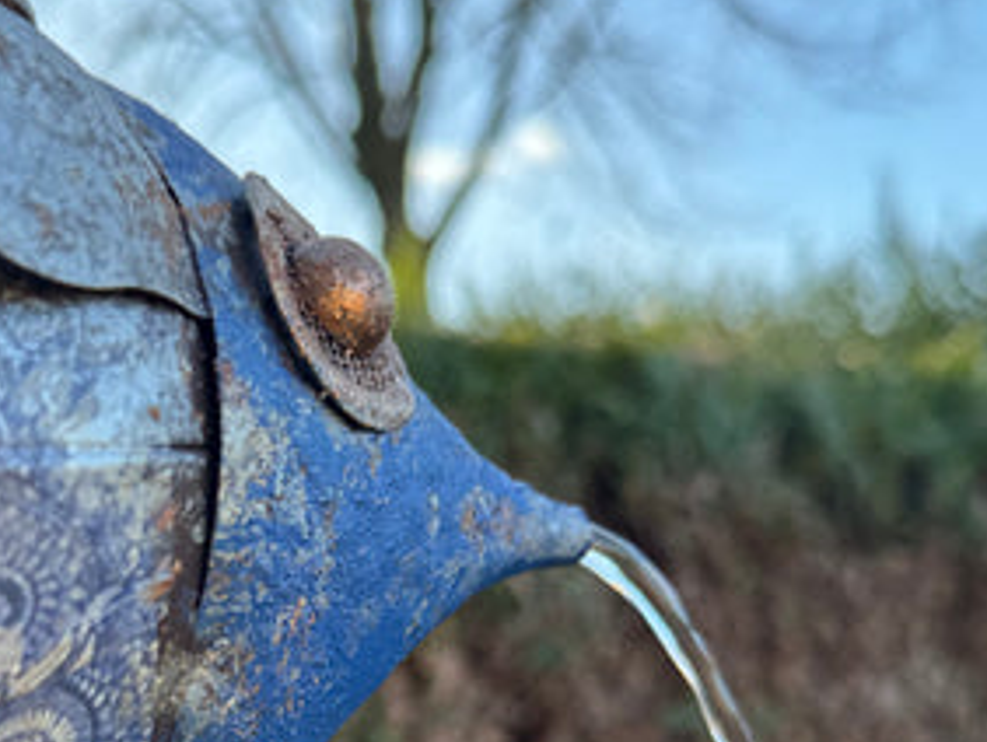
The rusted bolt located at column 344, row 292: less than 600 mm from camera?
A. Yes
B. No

A

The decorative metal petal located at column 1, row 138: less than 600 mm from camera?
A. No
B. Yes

B

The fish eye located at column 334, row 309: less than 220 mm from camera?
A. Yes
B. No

B

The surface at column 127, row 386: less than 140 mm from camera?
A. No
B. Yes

A

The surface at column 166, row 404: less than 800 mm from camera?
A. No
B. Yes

B

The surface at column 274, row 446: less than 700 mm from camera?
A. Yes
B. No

A

